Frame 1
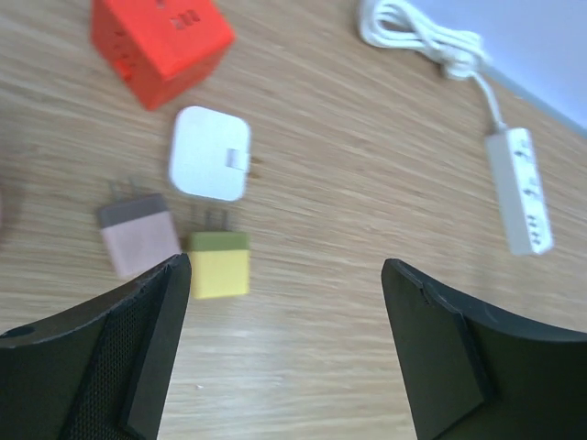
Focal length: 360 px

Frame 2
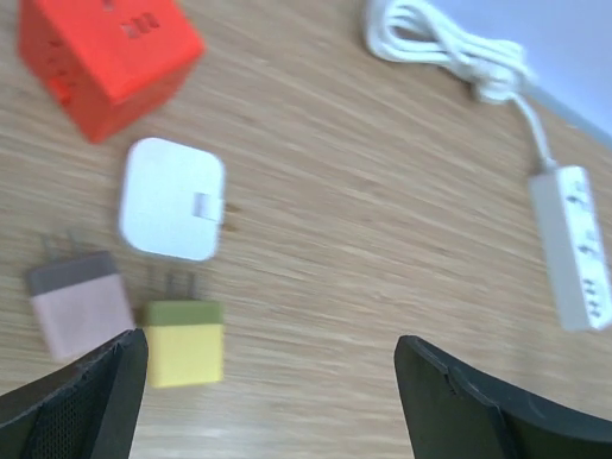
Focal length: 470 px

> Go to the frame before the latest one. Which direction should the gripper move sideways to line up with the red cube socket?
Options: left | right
left
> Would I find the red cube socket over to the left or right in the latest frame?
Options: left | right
left
